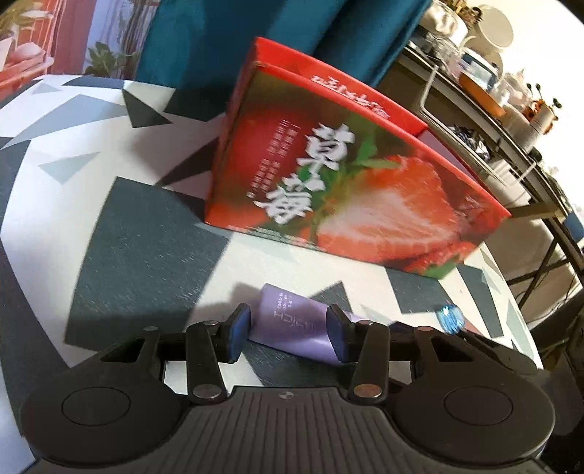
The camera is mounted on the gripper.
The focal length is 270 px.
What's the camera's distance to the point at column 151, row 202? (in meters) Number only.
0.198
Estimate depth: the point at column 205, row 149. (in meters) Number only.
0.278
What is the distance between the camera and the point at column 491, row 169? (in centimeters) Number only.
49.9
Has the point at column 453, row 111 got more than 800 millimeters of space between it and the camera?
no
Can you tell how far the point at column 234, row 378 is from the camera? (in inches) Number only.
5.6
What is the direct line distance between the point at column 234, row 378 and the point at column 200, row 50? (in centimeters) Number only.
43.7
